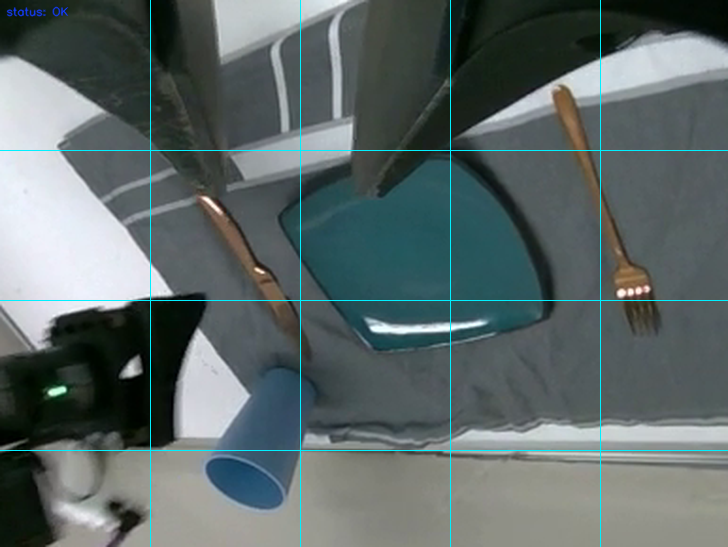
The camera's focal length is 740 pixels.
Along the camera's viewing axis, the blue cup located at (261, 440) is 69.7 cm out.
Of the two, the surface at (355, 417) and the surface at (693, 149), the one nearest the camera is the surface at (693, 149).
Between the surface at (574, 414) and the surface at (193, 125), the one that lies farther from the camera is the surface at (574, 414).
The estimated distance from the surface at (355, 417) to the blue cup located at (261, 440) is 11.6 cm.
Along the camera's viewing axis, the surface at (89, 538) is 92.4 cm out.
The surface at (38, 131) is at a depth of 65.0 cm.
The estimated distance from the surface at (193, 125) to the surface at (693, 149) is 45.5 cm.
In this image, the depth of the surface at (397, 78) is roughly 11.5 cm.
